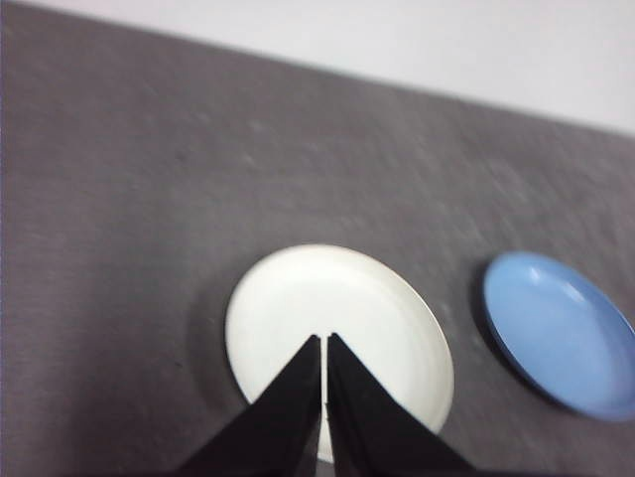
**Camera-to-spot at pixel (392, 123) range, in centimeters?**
70.1

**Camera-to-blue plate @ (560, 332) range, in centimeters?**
50.8

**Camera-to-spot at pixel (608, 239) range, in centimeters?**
69.1

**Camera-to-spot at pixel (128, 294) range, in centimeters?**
37.0

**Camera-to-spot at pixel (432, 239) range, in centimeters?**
54.8

